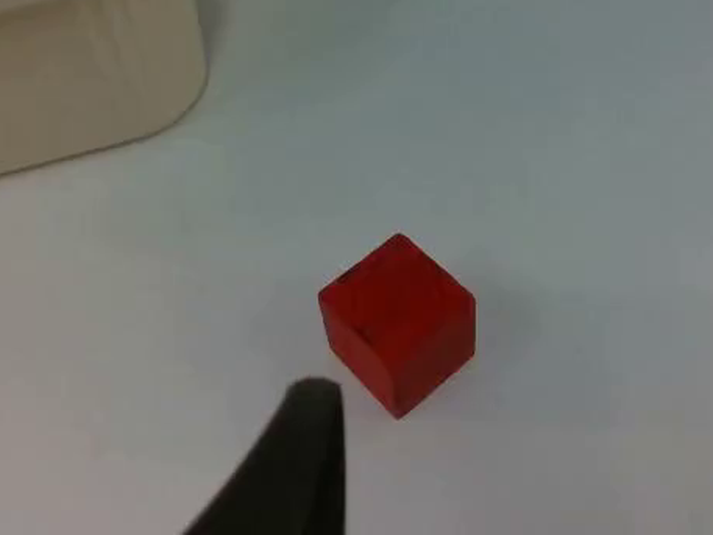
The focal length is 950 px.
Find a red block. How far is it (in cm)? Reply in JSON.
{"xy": [398, 323], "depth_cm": 39.0}
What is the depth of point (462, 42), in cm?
58.8
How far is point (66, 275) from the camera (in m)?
0.490
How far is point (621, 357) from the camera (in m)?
0.430
